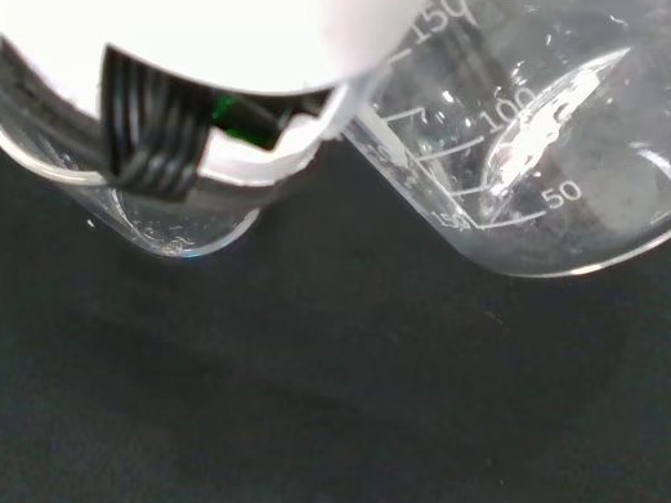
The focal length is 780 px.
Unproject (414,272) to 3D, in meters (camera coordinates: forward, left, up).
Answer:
(0.289, -0.029, -0.008)

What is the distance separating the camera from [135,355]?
285mm

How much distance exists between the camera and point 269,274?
0.952 ft

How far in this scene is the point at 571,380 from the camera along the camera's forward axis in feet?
0.913

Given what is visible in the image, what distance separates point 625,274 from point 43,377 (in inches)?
8.38

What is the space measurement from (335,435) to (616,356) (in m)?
0.102

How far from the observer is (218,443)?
0.278m

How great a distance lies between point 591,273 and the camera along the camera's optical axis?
11.27 inches

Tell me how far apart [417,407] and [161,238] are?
111 millimetres

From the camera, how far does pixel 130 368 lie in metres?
0.284

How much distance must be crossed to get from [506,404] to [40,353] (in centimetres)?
16.9

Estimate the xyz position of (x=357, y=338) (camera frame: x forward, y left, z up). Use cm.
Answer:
(28.4, -0.8, -3.2)

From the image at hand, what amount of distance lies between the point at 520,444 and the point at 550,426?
12 mm

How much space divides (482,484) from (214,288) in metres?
0.117

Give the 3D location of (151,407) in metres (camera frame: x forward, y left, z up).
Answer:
(0.281, 0.066, -0.056)

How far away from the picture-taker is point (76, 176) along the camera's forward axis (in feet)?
0.656

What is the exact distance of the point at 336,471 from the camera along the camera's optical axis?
27.4 cm

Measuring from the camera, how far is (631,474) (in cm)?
27.1
